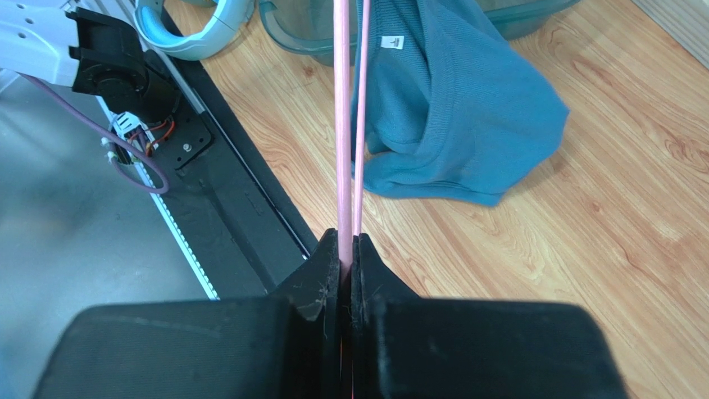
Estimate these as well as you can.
- estimated depth of the spot at pixel (686,113) (mm): 372
- the spot at pixel (526,135) depth (from camera) (mm): 331
- lens-to-spot at pixel (295,44) distance (mm): 394
- viewer distance to the spot at pixel (610,293) (mm): 356
- depth at the spot at pixel (374,230) (mm): 420
- the spot at pixel (295,298) distance from viewpoint (mm): 81
- lens-to-spot at pixel (242,202) distance (mm): 463
